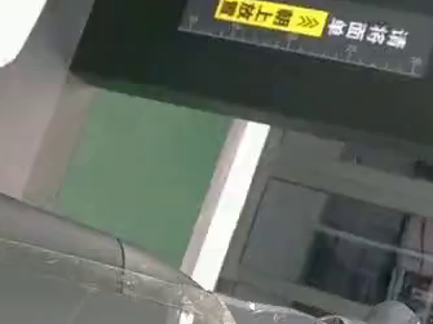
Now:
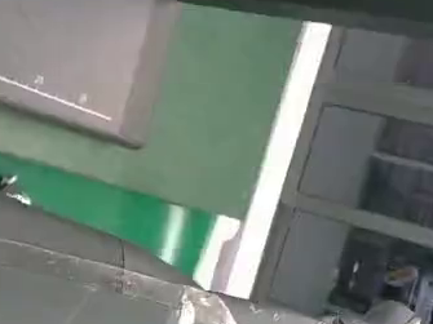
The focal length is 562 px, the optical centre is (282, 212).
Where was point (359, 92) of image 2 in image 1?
[304, 167]
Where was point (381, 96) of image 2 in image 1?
[326, 172]
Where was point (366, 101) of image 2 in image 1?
[311, 176]
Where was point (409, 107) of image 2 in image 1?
[352, 184]
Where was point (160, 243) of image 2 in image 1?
out of view
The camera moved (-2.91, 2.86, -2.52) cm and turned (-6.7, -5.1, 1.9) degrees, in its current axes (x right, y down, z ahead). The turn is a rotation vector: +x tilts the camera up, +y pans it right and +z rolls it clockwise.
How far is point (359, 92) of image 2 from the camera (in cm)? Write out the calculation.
In image 1: (304, 167)
Lens distortion: small
Without the rotation = (304, 167) rotated by (6.7, 5.1, -1.9) degrees = (353, 98)
Parallax in x = 353 − 359 = -6 px, too small to triangulate
Depth ≈ 226.6 cm
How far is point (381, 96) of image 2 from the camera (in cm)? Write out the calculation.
In image 1: (326, 172)
Lens distortion: small
Without the rotation = (326, 172) rotated by (6.7, 5.1, -1.9) degrees = (375, 102)
Parallax in x = 375 − 381 = -6 px, too small to triangulate
Depth ≈ 223.2 cm
